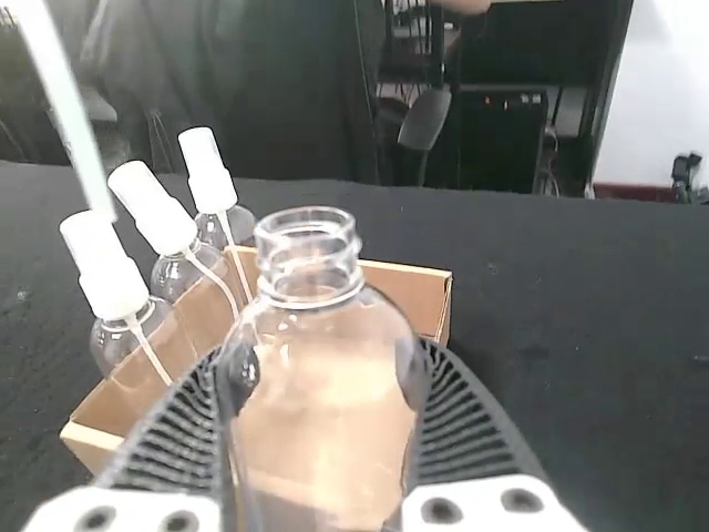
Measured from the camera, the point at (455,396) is 0.10 meters away.
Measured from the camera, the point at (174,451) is 0.09 meters away.
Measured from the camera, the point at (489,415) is 0.09 meters away.
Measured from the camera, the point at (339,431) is 0.10 meters away.
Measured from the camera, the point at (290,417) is 0.10 meters away.
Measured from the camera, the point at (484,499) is 0.08 meters away.
